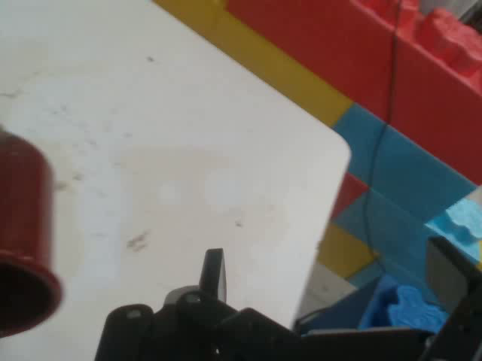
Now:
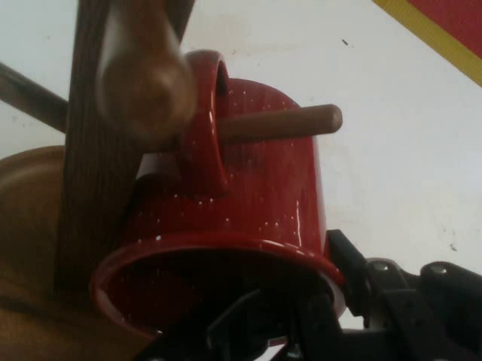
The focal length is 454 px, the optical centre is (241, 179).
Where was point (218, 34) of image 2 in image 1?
[23, 58]
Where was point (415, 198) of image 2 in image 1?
[207, 188]
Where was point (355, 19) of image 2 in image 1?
[164, 39]
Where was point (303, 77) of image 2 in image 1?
[109, 91]
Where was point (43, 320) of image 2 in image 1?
out of view
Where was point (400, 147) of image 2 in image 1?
[198, 147]
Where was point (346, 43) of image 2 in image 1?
[152, 60]
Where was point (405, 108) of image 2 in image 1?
[206, 114]
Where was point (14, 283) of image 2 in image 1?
out of view
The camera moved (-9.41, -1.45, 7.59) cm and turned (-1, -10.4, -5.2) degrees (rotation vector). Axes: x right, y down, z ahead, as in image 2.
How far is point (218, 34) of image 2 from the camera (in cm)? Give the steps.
Match in image 1: (23, 58)
Lens distortion: small
With the camera's turn undone = (23, 58) rotated by (1, 10.4, 5.2) degrees = (128, 43)
Parallax in x = 128 - 218 = -90 px
Pixels from centre = 128 - 241 = -113 px
Depth = (focal length * move right - pixels from centre * move ahead) / parallax = (454 * (-9.41) - (-113) * 7.59) / (-90) = (-4272.14 - (-857.67)) / (-90) = -3414.47 / (-90) = 37.9 cm
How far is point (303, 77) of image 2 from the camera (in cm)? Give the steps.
Match in image 1: (109, 91)
Lens distortion: small
With the camera's turn undone = (109, 91) rotated by (1, 10.4, 5.2) degrees = (203, 78)
Parallax in x = 203 - 303 = -100 px
Pixels from centre = 203 - 241 = -38 px
Depth = (focal length * move right - pixels from centre * move ahead) / parallax = (454 * (-9.41) - (-38) * 7.59) / (-100) = (-4272.14 - (-288.42)) / (-100) = -3983.72 / (-100) = 39.8 cm
